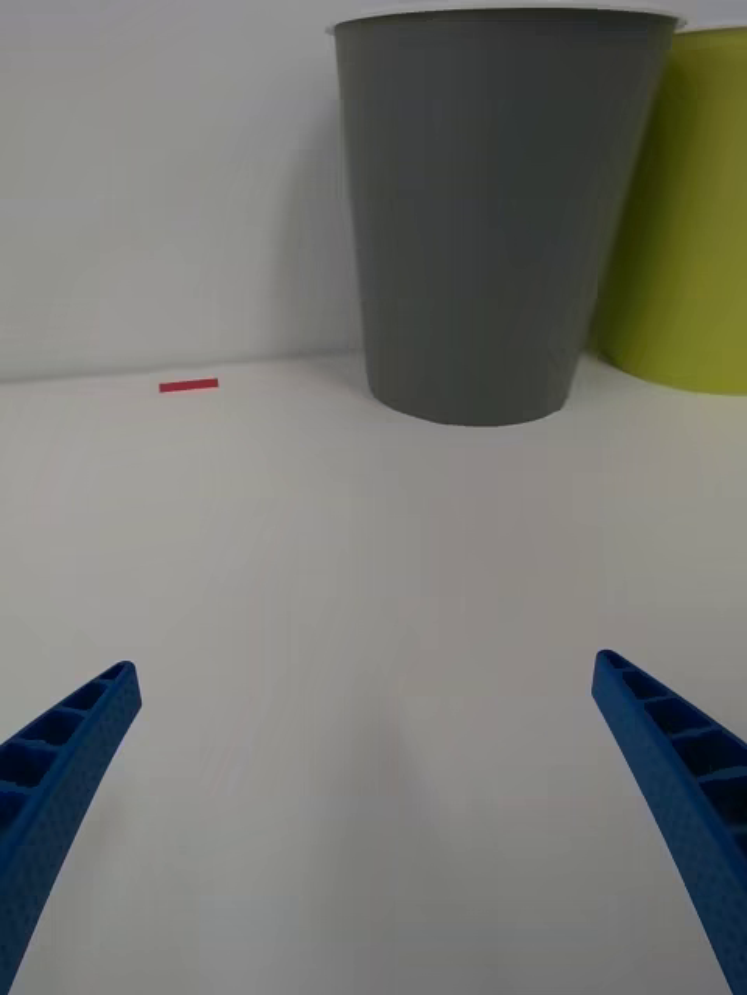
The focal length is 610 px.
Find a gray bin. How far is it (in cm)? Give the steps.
Pixel: (489, 192)
Endpoints: (504, 10), (523, 420)
Span in the image = sqrt((523 - 504)^2 + (420 - 10)^2) = 410 px
Physical span ≈ 22.7 cm
Distance = focal length * physical span / span in the image = 610 * 22.7 / 410 = 33.8 cm
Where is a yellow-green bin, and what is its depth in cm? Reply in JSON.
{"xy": [676, 288], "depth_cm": 44.7}
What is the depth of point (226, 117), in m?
0.434
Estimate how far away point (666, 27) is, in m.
0.311
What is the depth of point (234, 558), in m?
0.295
